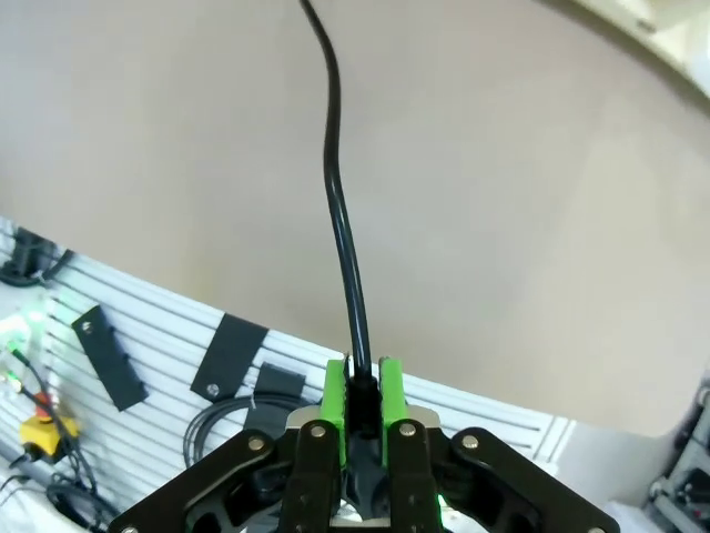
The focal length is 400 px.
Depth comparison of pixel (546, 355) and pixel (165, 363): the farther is pixel (165, 363).
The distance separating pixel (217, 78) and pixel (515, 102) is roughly 10.9 inches.
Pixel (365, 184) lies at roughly 13.3 inches from the camera.
